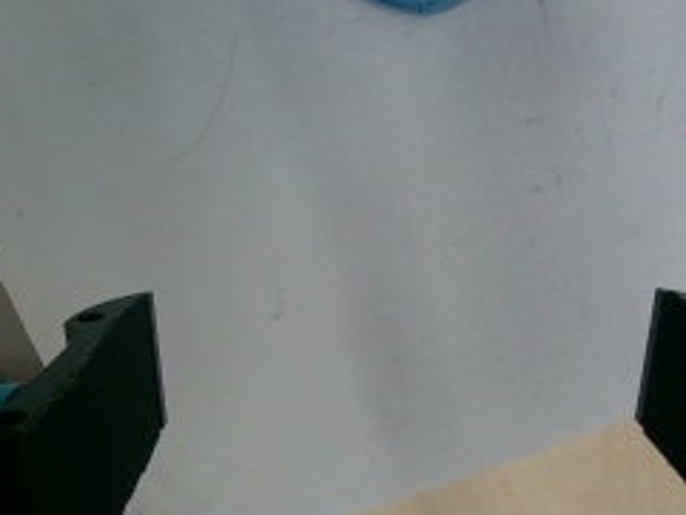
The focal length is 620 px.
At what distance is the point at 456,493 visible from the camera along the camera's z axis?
302 mm

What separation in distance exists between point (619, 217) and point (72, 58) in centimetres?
22.6

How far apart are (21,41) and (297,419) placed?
0.184 meters

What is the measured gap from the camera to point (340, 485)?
275mm

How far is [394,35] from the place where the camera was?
0.784 ft

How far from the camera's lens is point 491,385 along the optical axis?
272 millimetres

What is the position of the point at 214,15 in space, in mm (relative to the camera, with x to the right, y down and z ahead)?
(-47, -89, 232)

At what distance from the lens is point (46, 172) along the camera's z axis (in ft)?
0.780

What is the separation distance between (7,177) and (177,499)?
0.502 feet

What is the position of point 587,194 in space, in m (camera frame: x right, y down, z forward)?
(0.101, -0.026, 0.258)

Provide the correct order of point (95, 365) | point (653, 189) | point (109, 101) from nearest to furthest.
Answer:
1. point (95, 365)
2. point (109, 101)
3. point (653, 189)

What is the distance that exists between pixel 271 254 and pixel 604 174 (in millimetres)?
141

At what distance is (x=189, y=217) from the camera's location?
0.806 feet

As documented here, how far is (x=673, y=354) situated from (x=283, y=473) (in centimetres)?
20.6

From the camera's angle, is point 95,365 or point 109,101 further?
point 109,101

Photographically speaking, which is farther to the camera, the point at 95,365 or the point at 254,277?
the point at 254,277

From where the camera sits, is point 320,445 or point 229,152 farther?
point 320,445

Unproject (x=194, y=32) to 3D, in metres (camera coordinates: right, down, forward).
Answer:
(-0.055, -0.083, 0.233)

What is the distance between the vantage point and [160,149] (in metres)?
0.240

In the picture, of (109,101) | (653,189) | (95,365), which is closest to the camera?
(95,365)

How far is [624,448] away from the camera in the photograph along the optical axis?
1.001 ft

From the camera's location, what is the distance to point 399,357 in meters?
0.265

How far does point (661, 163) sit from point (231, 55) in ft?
0.587
